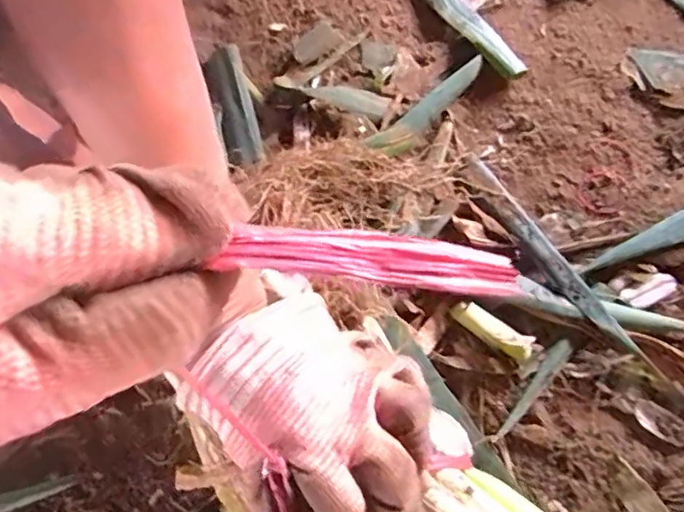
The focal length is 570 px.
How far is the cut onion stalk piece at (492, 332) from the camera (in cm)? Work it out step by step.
Endpoints: (453, 307), (532, 353)
Physical span: about 6.7 cm
Span in pixels = sqrt((532 - 453)^2 + (353 - 307)^2) = 91 px
Distance = focal length * physical span / span in pixels = 570 * 6.7 / 91 = 42.0 cm
